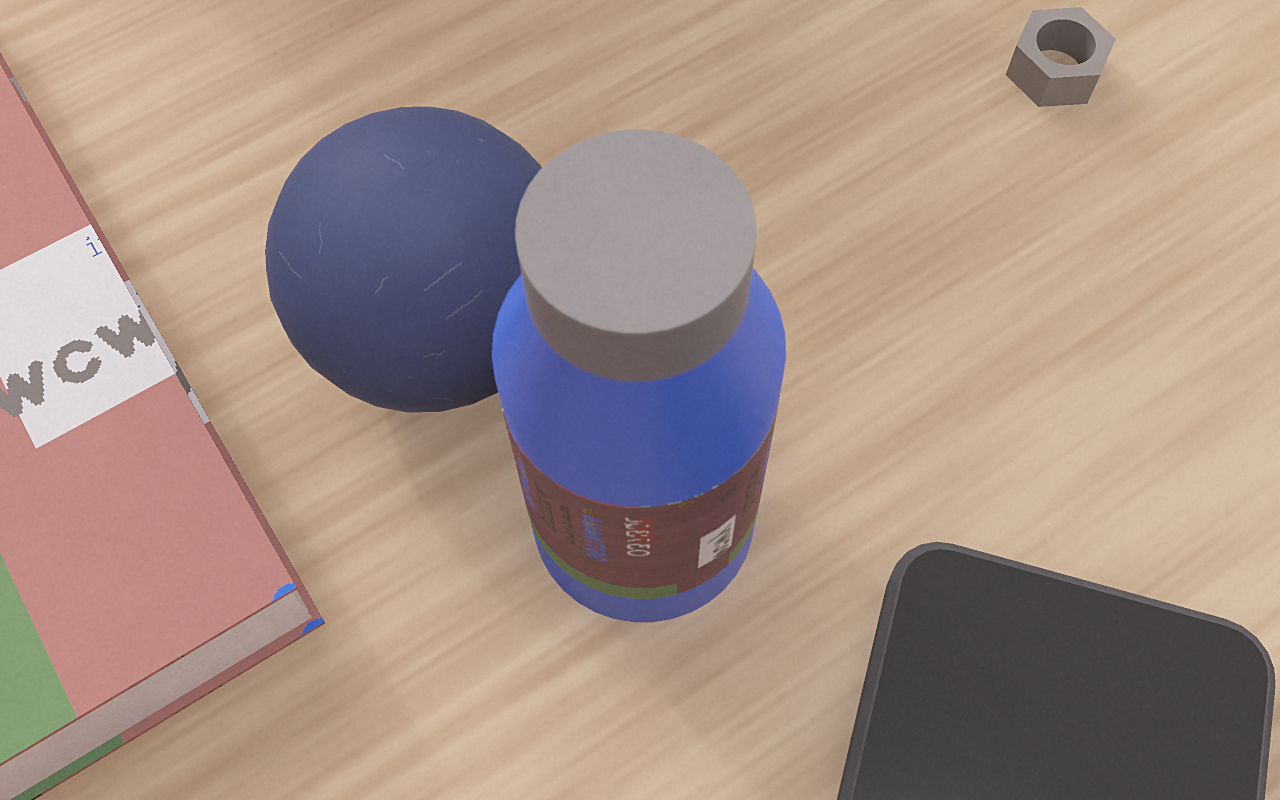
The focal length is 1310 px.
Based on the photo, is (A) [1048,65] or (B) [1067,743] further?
(A) [1048,65]

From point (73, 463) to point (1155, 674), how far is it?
0.196 meters

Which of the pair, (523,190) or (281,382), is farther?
(281,382)

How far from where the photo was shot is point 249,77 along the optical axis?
0.301 meters

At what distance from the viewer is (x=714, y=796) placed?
0.230m

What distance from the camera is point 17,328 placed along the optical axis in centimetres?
24.7

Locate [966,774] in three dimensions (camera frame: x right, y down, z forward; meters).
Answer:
(0.056, 0.064, 0.223)

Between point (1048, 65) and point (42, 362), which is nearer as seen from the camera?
point (42, 362)

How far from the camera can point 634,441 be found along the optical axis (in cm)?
17.6

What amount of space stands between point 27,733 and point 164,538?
3.8 centimetres

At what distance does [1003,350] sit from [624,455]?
0.119m

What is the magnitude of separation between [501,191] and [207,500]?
7.5cm

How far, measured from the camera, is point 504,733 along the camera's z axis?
235 millimetres

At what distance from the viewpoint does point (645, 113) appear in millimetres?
295

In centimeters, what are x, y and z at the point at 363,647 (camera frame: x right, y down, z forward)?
(-5.1, 4.6, 24.2)

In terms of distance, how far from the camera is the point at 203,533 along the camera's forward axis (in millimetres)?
229

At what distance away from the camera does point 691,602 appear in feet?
0.783
